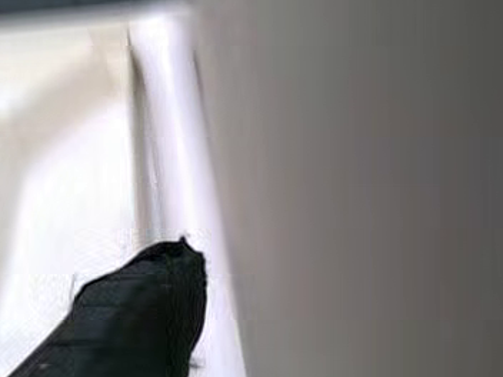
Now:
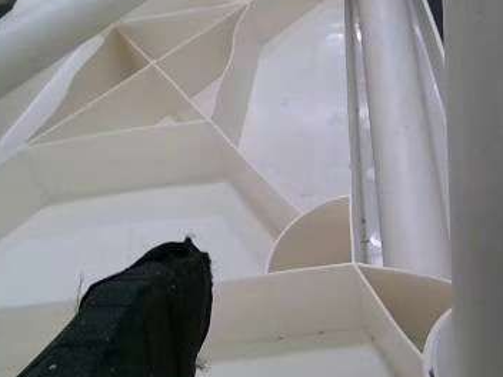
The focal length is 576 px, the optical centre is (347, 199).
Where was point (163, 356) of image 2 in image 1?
on the gripper
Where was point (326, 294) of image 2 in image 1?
out of view
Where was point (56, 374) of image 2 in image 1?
on the gripper
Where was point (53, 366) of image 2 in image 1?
on the gripper
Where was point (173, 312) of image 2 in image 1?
on the gripper
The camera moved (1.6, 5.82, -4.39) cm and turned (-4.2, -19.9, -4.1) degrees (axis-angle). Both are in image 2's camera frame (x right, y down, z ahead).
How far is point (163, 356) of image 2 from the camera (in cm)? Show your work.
Match in image 1: it moves with the camera, so can't triangulate
Estimated depth ≈ 7.9 cm
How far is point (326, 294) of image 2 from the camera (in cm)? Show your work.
Match in image 1: out of view, so can't triangulate
Estimated depth ≈ 17.2 cm
